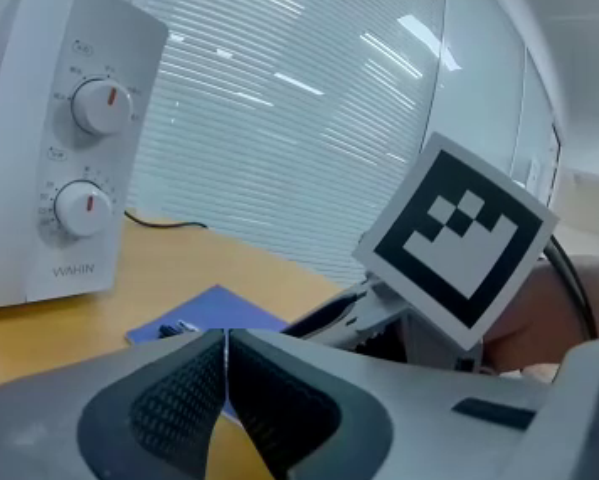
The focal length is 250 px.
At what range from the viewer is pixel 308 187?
805 millimetres

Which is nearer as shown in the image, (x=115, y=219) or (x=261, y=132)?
(x=115, y=219)

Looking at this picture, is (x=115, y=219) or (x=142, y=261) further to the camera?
(x=142, y=261)

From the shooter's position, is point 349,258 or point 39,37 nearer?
point 39,37

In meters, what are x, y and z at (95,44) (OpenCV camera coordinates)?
(-0.120, -0.124, 0.096)

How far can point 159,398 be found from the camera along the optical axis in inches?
2.33

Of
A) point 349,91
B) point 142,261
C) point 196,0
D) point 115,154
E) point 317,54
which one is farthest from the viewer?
point 349,91

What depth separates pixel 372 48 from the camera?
74.9 cm

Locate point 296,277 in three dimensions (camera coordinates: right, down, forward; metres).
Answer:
(-0.003, 0.066, 0.462)

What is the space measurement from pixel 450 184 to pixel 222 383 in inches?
4.77

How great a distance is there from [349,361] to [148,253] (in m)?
0.328

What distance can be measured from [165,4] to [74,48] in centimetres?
59.0

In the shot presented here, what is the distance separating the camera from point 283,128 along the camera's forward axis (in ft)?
2.276

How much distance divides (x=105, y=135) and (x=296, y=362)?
169 mm

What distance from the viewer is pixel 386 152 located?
0.922 m

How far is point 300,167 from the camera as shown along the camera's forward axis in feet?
2.509

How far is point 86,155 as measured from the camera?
126 mm

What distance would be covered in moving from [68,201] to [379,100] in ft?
3.120

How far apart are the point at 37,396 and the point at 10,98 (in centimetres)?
14.1

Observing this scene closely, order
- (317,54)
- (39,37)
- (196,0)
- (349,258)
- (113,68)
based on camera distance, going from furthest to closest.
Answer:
1. (349,258)
2. (317,54)
3. (196,0)
4. (113,68)
5. (39,37)

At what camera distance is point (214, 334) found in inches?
3.93

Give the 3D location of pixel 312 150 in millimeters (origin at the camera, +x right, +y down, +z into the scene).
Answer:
(46, -270, 765)

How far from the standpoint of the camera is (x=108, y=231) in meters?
0.167
